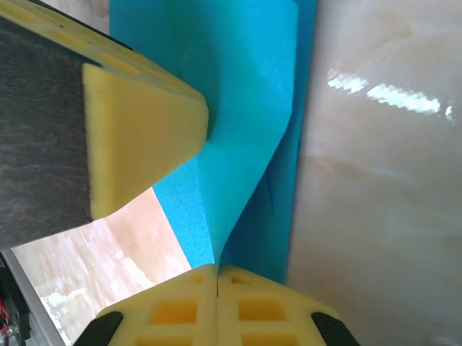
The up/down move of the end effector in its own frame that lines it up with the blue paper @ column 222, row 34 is 3 inches up.
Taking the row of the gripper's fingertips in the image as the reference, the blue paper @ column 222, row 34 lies above it.
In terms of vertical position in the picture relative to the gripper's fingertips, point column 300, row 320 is further down.
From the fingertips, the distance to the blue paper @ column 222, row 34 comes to 3 inches.
